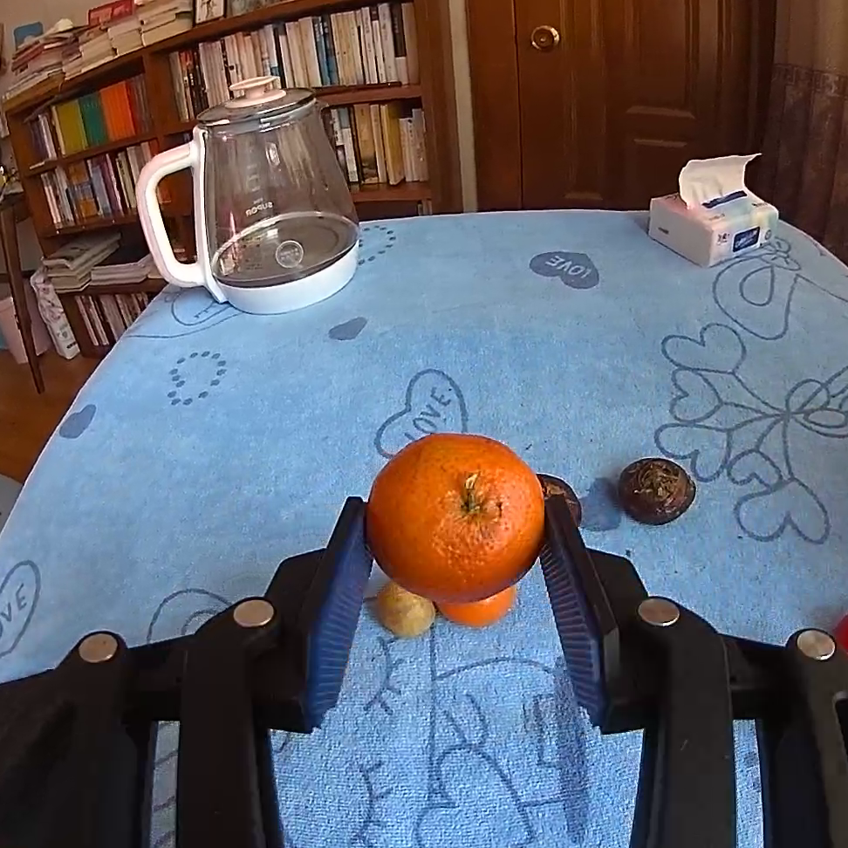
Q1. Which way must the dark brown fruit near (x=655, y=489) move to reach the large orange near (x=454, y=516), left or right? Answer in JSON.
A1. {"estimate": "left"}

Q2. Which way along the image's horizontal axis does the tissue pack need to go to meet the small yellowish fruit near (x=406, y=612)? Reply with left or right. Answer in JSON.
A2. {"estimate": "left"}

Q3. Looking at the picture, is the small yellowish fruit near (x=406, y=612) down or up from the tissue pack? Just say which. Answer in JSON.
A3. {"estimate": "down"}

